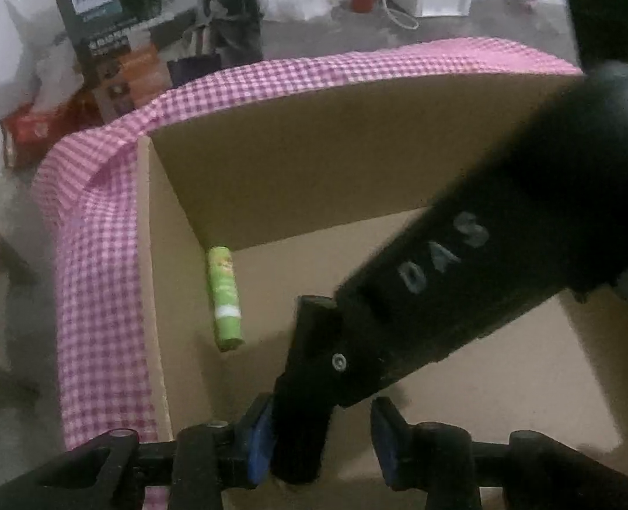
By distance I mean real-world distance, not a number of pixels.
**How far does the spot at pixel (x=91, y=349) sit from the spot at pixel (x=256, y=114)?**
17.3cm

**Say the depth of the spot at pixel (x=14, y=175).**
105.1cm

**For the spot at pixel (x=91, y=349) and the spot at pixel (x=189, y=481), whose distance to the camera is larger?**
the spot at pixel (x=91, y=349)

